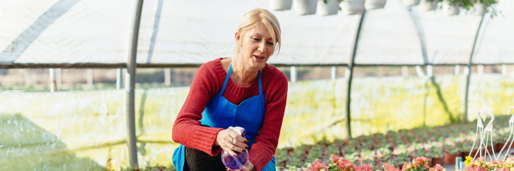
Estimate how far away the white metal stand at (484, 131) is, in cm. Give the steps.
Edges: (482, 110), (480, 156)
True size ≈ 29.1 cm
Size in pixels = sqrt((482 - 480)^2 + (156 - 110)^2) = 46 px
Focal length ≈ 330 px
Distance from the camera = focal length * true size / size in pixels = 330 * 29.1 / 46 = 208.8 cm
